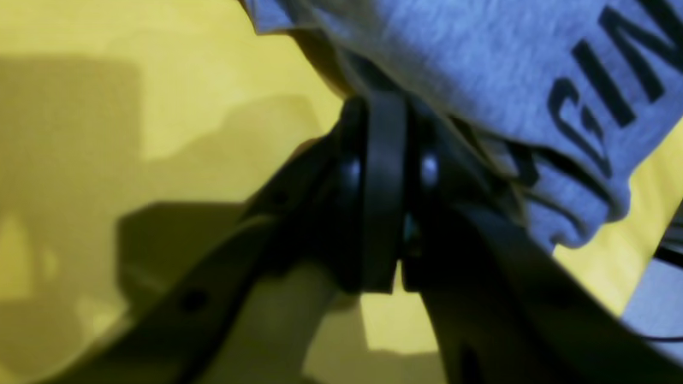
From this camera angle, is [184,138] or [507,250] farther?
[184,138]

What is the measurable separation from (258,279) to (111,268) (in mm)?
97

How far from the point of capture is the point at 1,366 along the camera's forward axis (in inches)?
5.67

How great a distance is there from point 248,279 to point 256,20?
0.350 feet

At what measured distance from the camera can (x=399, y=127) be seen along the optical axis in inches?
3.95

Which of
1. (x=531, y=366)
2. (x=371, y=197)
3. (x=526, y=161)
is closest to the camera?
(x=531, y=366)

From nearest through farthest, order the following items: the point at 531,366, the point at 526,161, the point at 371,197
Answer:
the point at 531,366
the point at 371,197
the point at 526,161

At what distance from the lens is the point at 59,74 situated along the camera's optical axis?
5.59 inches

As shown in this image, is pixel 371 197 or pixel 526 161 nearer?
pixel 371 197

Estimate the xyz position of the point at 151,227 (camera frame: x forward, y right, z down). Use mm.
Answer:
(151, -59, 11)

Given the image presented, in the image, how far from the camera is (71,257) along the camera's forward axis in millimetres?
147

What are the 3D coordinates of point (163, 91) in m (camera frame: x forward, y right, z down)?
(0.150, -0.056, -0.032)

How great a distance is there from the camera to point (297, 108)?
0.529ft

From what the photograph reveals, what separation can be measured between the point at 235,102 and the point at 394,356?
0.356 feet

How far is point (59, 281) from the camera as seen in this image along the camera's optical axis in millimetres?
146

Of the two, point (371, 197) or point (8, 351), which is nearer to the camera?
point (371, 197)

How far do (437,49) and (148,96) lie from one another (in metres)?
0.091

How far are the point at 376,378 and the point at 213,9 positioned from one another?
0.142 metres

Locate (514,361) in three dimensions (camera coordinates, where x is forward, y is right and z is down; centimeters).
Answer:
(6.6, 2.5, 2.4)

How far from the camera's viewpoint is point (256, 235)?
0.079 meters

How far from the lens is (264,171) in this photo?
0.526 ft

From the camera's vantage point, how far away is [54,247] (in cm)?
14.5
